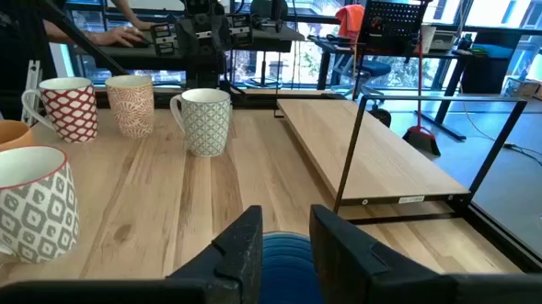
- How far ahead, along the approach direction, is the patterned mug @ (5, 196) from the gripper fingers? Answer in a sentence.
- Along the gripper's pointing direction, the patterned mug @ (5, 196) lies ahead of the fingertips by 0.140m.
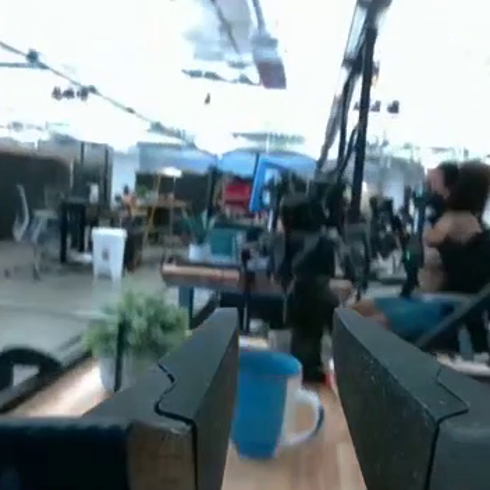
- How far ahead, along the approach direction, is the blue mug from the gripper fingers? Answer in a sentence.
- Along the gripper's pointing direction, the blue mug lies ahead of the fingertips by 0.301m.
